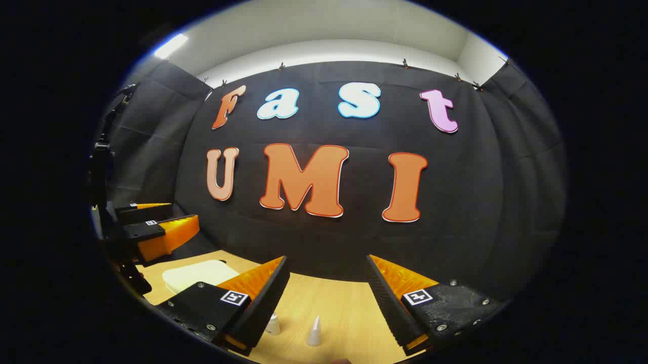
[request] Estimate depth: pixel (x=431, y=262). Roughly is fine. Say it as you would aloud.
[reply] Fifty-two centimetres
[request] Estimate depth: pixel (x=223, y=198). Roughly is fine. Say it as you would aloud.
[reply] Seventy-two centimetres
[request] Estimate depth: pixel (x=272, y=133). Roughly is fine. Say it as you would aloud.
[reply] Sixty-eight centimetres
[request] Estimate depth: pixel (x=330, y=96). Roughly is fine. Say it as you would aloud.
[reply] Sixty-four centimetres
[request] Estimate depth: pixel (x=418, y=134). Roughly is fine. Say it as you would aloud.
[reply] Fifty-five centimetres
